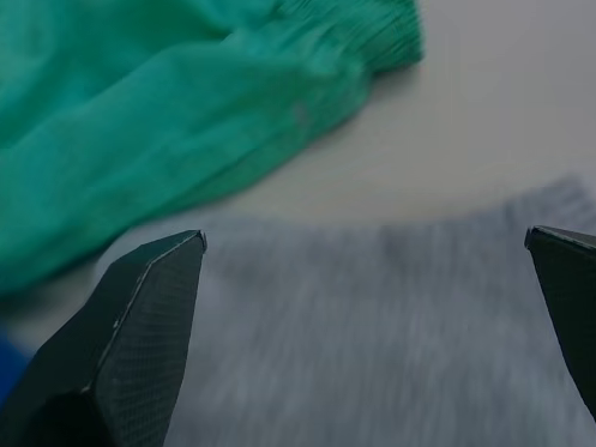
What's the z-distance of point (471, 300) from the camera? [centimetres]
14.7
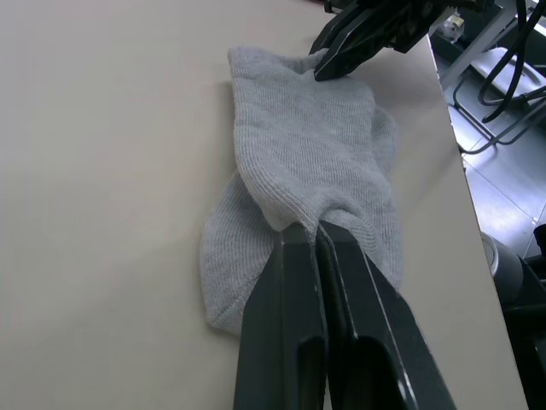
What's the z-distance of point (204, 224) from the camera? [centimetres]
13.7
